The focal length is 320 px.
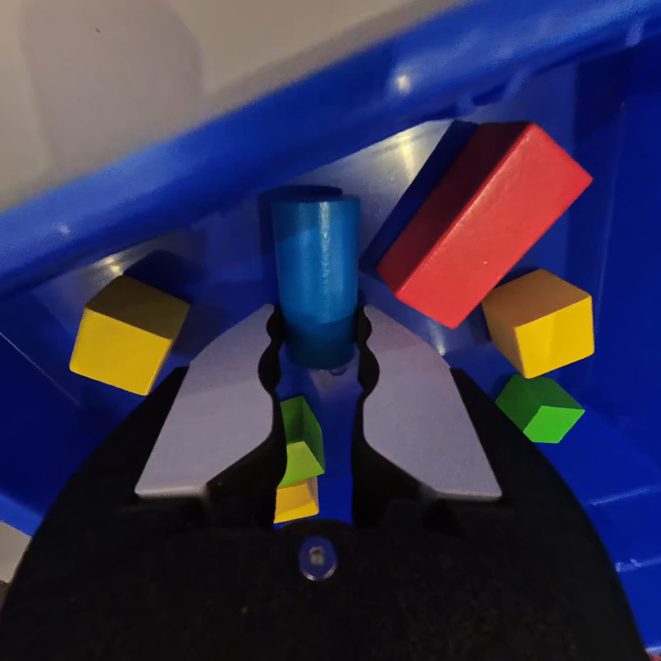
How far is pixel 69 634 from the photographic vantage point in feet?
0.131

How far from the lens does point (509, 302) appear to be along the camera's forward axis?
0.140 metres

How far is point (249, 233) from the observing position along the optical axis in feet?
0.415

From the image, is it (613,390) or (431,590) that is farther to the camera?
(613,390)

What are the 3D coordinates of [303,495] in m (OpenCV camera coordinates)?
(-0.015, 0.090, 0.172)

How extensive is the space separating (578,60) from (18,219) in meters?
0.163

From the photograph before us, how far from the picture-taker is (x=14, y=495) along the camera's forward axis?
0.124 m

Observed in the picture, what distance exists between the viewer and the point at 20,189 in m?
0.112

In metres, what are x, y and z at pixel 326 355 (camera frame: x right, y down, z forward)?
(-0.002, 0.010, 0.122)

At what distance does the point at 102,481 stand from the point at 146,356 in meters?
0.062

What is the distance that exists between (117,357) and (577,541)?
0.446 ft

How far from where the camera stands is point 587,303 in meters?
0.124

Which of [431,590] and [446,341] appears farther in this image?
[446,341]

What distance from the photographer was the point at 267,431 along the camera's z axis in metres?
0.073

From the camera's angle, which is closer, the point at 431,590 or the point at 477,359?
the point at 431,590

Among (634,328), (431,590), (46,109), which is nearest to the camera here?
(431,590)

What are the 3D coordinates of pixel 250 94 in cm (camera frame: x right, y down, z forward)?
(-2.7, -7.7, 10.6)

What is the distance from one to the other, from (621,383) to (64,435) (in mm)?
275

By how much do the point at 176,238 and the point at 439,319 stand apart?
0.345 feet

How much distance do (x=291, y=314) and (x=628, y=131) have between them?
13.6cm

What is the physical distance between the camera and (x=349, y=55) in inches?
4.09

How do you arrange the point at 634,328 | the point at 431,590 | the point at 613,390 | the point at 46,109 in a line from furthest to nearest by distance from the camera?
the point at 613,390 > the point at 634,328 > the point at 46,109 > the point at 431,590

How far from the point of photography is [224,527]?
0.179 ft
